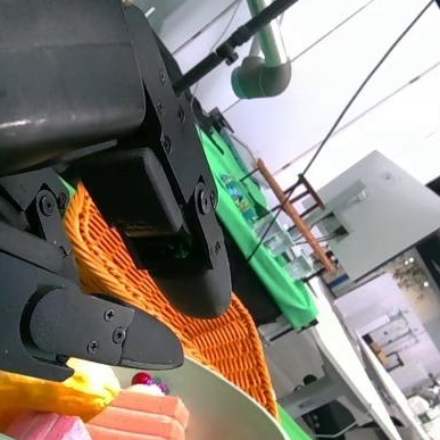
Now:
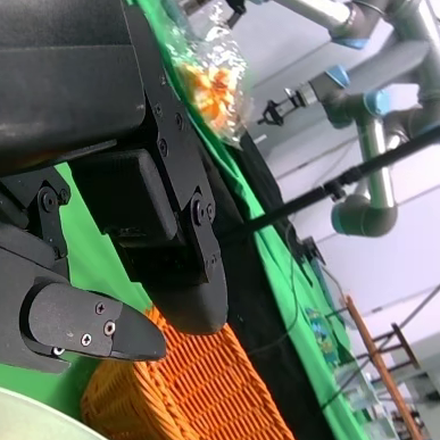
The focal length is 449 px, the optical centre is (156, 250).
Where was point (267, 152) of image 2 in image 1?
[159, 26]
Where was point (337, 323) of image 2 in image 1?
[251, 184]
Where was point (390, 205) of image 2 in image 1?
[283, 61]
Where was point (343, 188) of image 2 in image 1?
[235, 50]
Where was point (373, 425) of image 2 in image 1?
[292, 264]
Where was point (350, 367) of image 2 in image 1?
[267, 219]
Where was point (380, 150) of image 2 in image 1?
[266, 4]
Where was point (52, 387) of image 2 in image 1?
hidden
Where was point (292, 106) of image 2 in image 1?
out of view
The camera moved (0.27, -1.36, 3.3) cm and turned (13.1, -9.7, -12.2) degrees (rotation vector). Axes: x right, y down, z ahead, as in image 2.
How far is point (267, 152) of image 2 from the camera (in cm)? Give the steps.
In image 1: (159, 26)
Lens distortion: small
Corrected for the turn = (159, 26) rotated by (-13.1, 9.7, 12.2) degrees = (267, 152)
Disparity in x = 267 − 267 = 0 px, too small to triangulate
Depth ≈ 158.1 cm
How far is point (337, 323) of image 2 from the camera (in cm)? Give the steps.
In image 1: (251, 184)
Lens distortion: small
Corrected for the turn = (251, 184) rotated by (-13.1, 9.7, 12.2) degrees = (335, 317)
Disparity in y = 317 − 323 = -6 px, too small to triangulate
Depth ≈ 139.4 cm
